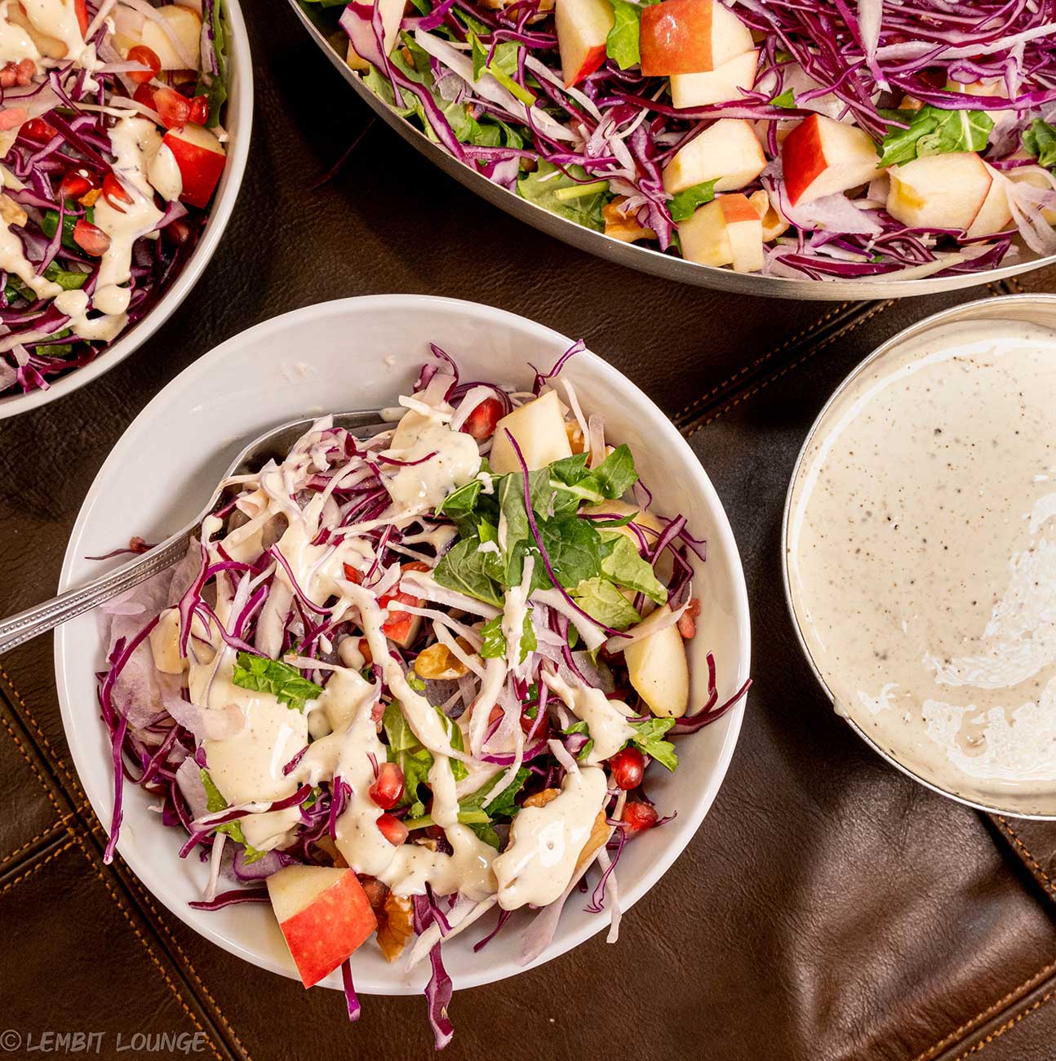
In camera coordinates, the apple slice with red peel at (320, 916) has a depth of 317 mm.
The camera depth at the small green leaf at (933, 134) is 343 mm.
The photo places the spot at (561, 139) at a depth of 350 mm.
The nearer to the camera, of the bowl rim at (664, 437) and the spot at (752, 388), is the bowl rim at (664, 437).
